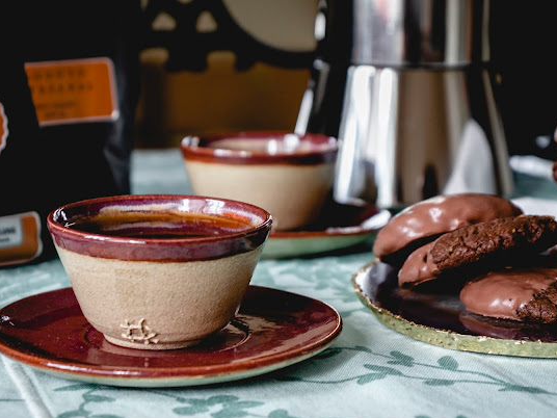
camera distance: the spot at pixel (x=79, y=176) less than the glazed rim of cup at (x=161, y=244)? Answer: No
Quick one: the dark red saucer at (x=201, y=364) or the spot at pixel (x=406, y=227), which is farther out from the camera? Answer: The spot at pixel (x=406, y=227)
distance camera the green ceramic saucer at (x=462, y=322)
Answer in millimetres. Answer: Roughly 504 mm
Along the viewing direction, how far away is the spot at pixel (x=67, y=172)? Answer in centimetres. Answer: Roughly 67.0 cm
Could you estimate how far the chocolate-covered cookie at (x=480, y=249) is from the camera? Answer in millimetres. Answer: Roughly 500 mm
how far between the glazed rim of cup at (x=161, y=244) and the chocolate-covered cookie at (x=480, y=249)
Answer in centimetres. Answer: Roughly 13.8 cm
